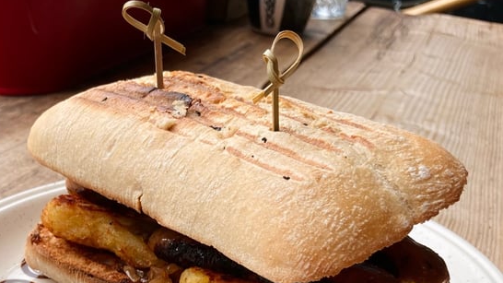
**Question:** Can you estimate how long the toasted bread roll @ (250, 171) is? Answer in millimeters. A rough figure will do.
**Answer:** 165 mm

**Question:** Along the viewing direction, how far away is the toasted bread roll @ (250, 171)? Answer in millimeters. A rough figure will do.
**Answer:** 389 mm

